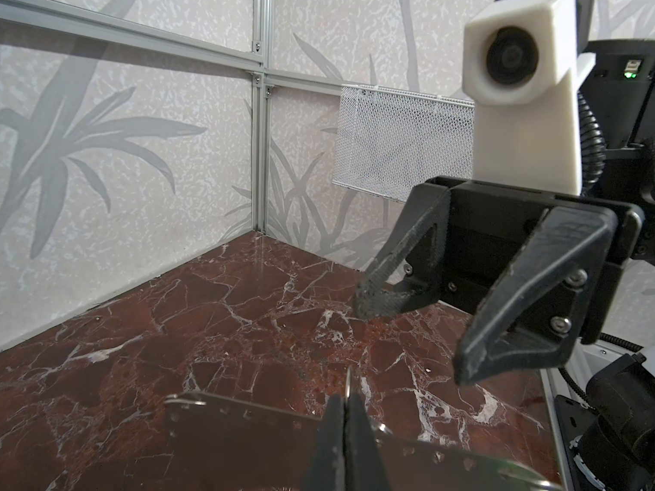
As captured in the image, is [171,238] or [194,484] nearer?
[194,484]

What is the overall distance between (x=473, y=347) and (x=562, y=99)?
0.329ft

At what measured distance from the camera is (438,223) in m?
0.15

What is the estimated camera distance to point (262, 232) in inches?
34.42

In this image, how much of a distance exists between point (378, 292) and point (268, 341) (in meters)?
0.39

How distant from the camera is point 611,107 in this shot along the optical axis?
0.15 meters

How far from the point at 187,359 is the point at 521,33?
1.604 ft

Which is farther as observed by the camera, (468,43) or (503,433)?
(503,433)

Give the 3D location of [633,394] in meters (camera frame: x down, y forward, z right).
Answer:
(0.148, 0.287, 0.326)

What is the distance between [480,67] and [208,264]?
634 mm

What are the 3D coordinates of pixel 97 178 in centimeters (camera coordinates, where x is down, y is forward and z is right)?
(-10.2, 50.1, -37.3)

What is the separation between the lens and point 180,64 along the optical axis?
56.3cm

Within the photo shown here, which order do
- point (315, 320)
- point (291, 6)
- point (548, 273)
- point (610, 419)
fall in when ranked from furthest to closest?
point (291, 6)
point (315, 320)
point (610, 419)
point (548, 273)

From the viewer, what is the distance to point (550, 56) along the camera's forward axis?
0.320 ft

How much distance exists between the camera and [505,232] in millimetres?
138

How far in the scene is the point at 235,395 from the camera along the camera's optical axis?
397 mm

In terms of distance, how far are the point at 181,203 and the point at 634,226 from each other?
27.57 inches

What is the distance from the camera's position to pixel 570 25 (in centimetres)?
9.5

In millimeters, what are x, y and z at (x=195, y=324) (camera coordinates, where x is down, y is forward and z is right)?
(123, 499, -218)

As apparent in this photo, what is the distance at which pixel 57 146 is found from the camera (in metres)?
0.45

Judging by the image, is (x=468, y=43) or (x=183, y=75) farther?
(x=183, y=75)

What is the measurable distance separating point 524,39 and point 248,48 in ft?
2.37

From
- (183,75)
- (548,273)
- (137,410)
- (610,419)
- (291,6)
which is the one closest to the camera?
(548,273)
